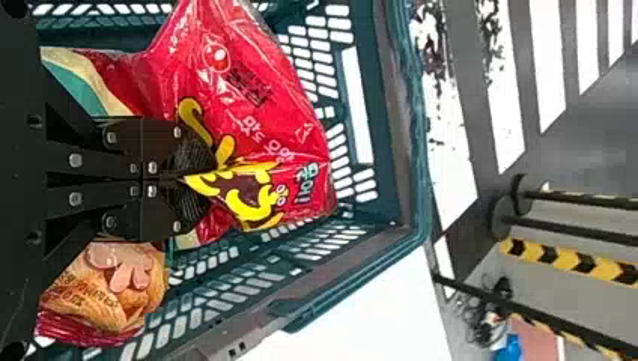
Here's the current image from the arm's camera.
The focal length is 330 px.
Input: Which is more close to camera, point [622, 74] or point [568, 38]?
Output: Depth-wise, of point [622, 74] and point [568, 38], the nearer is point [568, 38].
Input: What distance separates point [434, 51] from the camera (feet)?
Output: The z-distance from the camera to point [434, 51] is 5.5 ft.
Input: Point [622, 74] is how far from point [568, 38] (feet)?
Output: Measured in 3D, the distance from point [568, 38] to point [622, 74] is 5.9 ft.
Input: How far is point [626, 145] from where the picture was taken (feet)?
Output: Point [626, 145] lies at roughly 13.9 ft from the camera.
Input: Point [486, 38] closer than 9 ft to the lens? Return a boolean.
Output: true
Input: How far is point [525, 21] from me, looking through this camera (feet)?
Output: Point [525, 21] is at a depth of 7.3 ft.
